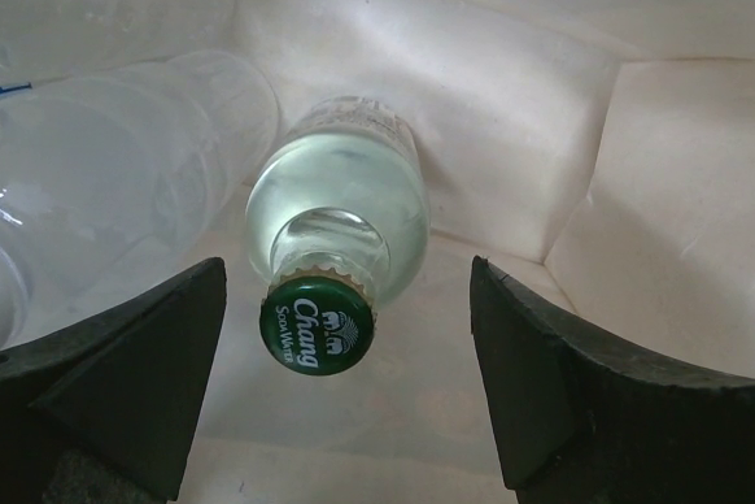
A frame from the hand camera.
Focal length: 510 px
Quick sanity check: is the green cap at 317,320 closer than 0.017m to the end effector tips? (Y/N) N.
